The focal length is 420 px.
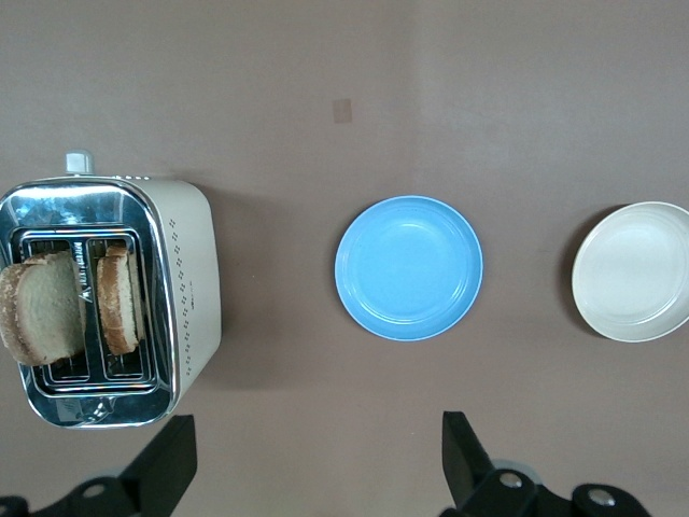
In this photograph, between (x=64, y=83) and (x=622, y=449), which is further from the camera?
(x=622, y=449)

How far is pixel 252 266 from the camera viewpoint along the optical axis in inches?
22.51

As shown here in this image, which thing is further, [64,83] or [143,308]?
[64,83]

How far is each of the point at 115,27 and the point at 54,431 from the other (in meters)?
0.56

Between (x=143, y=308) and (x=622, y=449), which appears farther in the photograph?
(x=622, y=449)

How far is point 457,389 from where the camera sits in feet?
2.02

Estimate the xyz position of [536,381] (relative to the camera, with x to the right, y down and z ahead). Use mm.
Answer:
(281, 177, 618)

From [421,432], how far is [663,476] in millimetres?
398

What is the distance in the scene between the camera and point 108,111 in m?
0.53

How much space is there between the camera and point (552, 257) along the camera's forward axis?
58.2 centimetres

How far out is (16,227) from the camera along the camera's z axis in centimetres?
37.5

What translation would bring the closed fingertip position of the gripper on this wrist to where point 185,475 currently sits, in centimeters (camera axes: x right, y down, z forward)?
(-4.5, 1.0, -2.4)

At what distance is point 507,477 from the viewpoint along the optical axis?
0.344ft

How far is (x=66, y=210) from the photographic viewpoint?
37.3cm

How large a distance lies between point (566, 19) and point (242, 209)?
483 mm

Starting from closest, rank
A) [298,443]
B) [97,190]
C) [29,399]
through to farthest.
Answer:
[97,190] → [29,399] → [298,443]

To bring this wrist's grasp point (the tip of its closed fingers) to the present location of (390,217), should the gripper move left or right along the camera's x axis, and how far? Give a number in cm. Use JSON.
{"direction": "right", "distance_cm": 6.7}

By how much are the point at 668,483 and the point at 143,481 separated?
83.5 cm

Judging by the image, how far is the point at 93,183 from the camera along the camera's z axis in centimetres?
37.2

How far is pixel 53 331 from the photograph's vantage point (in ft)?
1.26

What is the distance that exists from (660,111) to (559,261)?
234 millimetres

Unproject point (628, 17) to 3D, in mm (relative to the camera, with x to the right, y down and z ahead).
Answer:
(357, -313, 528)

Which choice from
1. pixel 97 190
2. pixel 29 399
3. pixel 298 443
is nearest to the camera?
pixel 97 190

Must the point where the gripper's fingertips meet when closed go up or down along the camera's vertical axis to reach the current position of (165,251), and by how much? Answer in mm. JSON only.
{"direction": "up", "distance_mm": 73}

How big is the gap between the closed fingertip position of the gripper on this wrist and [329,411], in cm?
47.9

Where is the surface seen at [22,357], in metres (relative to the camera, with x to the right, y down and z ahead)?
(-0.283, 0.082, 0.359)

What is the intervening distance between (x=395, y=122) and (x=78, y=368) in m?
0.46
